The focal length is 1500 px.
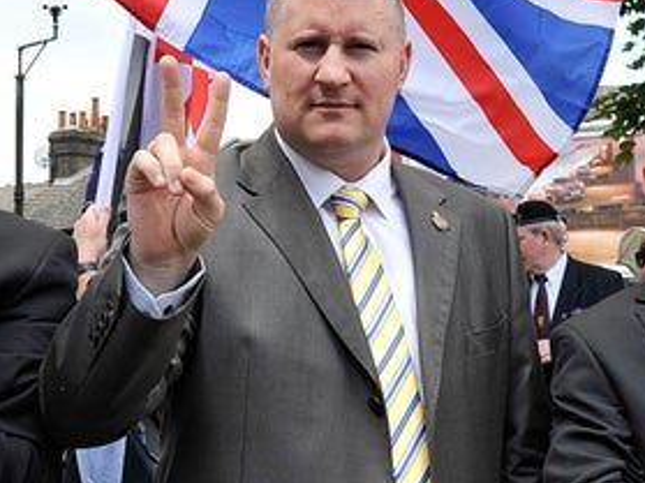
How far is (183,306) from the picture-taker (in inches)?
91.0

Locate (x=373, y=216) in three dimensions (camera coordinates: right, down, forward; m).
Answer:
(0.09, -0.05, 2.71)

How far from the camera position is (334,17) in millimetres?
2601

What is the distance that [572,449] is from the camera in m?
2.53

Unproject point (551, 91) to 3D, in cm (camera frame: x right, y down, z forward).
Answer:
(73, -47, 476)

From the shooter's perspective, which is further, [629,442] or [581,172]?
[581,172]

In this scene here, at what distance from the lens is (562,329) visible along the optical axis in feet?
8.97

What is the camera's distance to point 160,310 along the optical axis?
2.28 meters

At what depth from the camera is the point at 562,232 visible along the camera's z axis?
280 inches

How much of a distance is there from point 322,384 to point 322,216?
339 mm

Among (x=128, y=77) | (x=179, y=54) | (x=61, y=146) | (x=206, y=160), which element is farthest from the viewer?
(x=61, y=146)

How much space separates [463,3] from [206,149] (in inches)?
98.2

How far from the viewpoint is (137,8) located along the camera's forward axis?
13.6 feet

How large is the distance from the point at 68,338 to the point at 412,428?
1.99ft

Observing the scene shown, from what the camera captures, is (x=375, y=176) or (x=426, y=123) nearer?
(x=375, y=176)

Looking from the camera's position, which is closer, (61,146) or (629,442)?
(629,442)

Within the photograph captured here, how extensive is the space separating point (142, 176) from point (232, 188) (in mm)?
386

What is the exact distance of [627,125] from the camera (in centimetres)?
1536

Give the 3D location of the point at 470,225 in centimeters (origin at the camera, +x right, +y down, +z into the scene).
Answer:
(27, -3, 276)

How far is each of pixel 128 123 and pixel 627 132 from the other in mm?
10744

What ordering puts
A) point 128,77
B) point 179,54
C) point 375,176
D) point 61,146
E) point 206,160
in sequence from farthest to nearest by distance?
point 61,146 > point 128,77 > point 179,54 > point 375,176 > point 206,160

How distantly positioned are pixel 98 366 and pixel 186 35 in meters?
2.06

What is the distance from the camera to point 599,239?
40.0 meters
